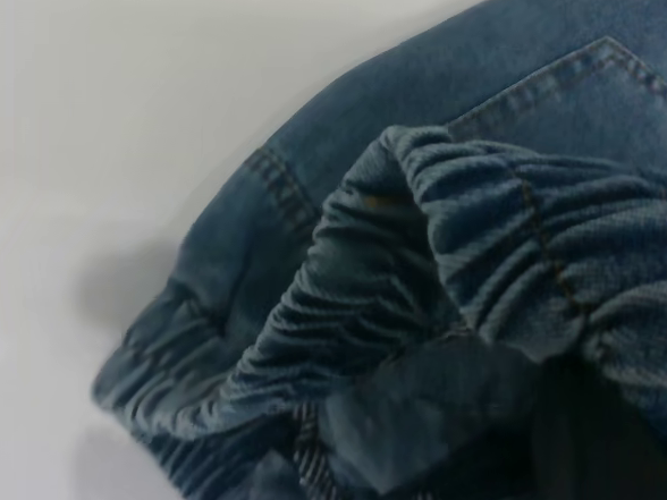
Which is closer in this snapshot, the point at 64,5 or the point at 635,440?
the point at 635,440

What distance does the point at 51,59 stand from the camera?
0.789ft

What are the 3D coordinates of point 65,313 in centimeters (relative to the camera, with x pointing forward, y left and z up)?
(23.1, 8.8, -2.1)

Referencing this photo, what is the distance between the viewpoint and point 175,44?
249 millimetres

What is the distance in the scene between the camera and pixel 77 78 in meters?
0.241

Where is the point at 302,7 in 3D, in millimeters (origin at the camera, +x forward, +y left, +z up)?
(259, 11, 90)

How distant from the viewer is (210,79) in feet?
0.817

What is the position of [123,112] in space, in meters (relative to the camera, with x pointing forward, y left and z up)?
(0.243, 0.072, 0.047)

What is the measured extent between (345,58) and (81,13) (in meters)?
0.093

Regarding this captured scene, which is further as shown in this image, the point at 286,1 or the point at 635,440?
the point at 286,1

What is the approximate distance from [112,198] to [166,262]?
0.092 ft

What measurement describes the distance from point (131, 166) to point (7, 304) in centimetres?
6.0

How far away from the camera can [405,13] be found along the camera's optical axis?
265 mm

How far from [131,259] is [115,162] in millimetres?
34

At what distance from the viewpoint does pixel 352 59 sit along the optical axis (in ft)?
0.845

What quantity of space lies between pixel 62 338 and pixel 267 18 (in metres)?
0.133

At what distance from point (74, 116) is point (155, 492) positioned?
0.422ft

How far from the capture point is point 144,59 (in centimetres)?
24.6

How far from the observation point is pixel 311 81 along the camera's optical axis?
25.5cm

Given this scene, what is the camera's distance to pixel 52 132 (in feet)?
0.780
